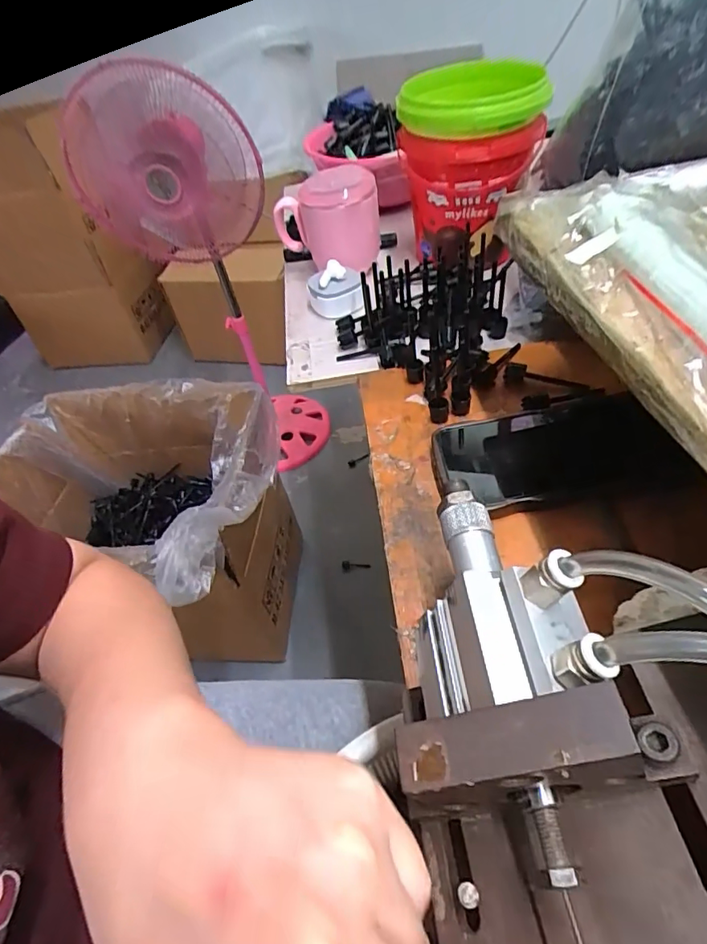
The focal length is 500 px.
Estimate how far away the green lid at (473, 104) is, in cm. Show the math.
Edges: (395, 112), (552, 88)
Real size ~ 14.0 cm
Size in the image = sqrt((552 - 395)**2 + (112 - 88)**2) = 159 px
Distance = focal length * real size / size in the image = 500 * 14.0 / 159 = 44.0 cm
